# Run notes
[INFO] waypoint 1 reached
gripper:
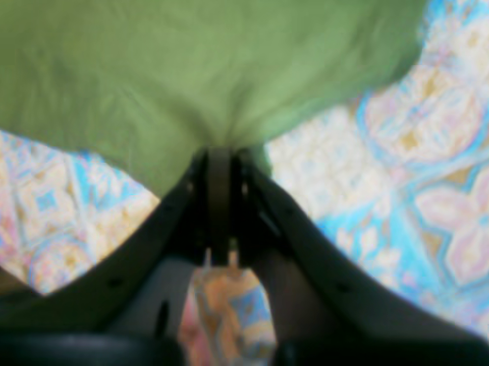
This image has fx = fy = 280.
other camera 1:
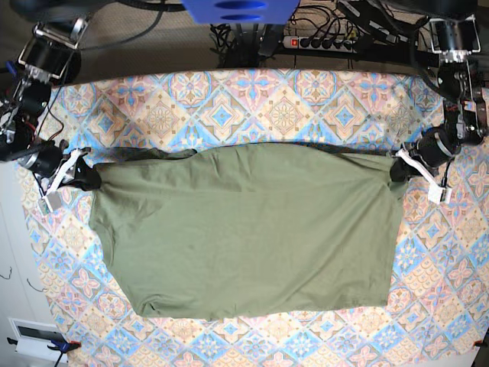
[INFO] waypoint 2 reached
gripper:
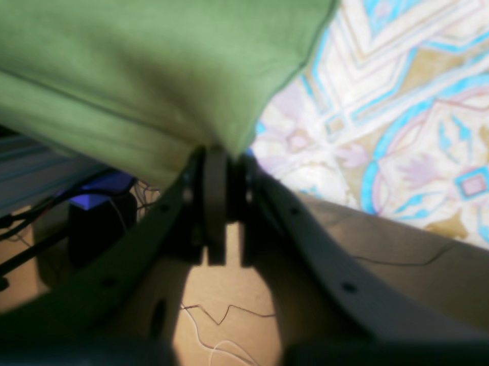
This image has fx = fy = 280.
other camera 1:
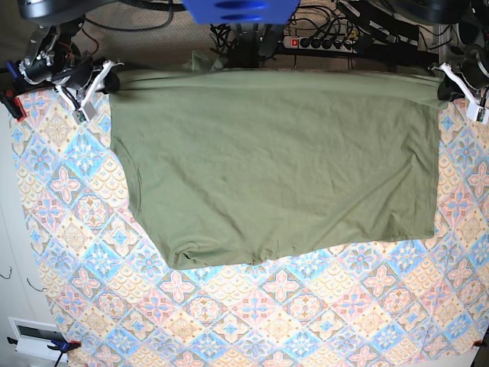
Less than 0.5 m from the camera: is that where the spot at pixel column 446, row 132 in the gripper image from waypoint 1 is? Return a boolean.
True
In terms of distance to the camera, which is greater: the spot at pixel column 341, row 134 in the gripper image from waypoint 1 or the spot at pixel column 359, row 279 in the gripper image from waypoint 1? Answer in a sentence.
The spot at pixel column 341, row 134 in the gripper image from waypoint 1 is deeper.
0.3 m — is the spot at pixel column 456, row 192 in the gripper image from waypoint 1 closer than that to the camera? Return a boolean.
True
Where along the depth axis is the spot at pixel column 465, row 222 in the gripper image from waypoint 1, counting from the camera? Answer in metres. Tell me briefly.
0.204 m or so.
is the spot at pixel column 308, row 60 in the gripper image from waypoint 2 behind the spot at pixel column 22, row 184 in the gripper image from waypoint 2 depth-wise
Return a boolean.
False
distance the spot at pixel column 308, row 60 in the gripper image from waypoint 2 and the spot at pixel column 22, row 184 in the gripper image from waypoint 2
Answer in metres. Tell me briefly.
0.304 m
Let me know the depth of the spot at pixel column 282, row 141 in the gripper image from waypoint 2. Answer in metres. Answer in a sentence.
It's about 0.137 m away.
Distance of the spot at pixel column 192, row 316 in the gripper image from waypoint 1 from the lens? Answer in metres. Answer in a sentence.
Its depth is about 0.239 m.
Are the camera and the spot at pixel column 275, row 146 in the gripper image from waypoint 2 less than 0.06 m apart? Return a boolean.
False
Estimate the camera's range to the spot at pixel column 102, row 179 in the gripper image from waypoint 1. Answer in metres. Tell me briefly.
0.278 m or so.
